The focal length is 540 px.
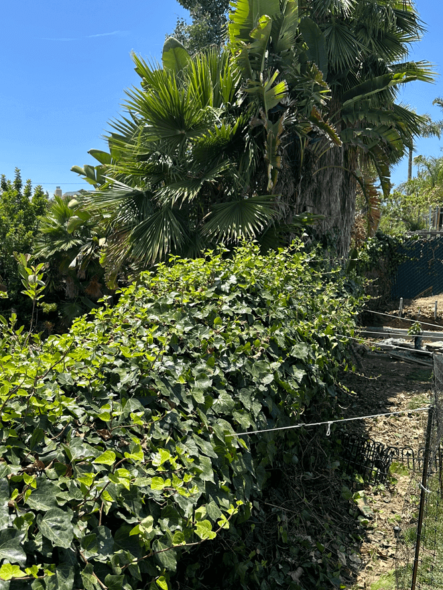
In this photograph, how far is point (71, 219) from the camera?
1128 cm

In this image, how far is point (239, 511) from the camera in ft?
8.13

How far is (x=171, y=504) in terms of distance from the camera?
6.27ft

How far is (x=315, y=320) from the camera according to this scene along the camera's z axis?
411 cm

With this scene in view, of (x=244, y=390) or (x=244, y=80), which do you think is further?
(x=244, y=80)

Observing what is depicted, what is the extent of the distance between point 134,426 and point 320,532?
2366mm

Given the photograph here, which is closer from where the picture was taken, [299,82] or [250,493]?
[250,493]

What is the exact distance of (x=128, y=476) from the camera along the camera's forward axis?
1740 mm

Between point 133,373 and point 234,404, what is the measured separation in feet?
2.26

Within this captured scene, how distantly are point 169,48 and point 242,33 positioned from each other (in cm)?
107

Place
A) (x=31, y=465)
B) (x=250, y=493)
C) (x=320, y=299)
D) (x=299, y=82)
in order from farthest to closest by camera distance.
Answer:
(x=299, y=82) > (x=320, y=299) > (x=250, y=493) > (x=31, y=465)

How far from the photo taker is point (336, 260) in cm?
848

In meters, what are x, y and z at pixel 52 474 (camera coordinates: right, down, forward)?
(-0.53, 0.56, 1.63)

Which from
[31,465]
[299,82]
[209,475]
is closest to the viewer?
[31,465]

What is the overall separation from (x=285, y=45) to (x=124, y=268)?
11.7 feet

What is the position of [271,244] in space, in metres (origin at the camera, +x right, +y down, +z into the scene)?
(0.61, -0.62, 6.79)

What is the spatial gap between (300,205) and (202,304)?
5322 millimetres

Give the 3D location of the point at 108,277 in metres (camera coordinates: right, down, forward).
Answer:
(-1.58, -0.24, 7.48)

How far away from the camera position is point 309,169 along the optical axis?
27.4 ft

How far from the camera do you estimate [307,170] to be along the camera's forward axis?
27.4ft

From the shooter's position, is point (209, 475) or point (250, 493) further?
point (250, 493)

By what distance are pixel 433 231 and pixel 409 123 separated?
501 inches

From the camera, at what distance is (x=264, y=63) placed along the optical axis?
6825 millimetres
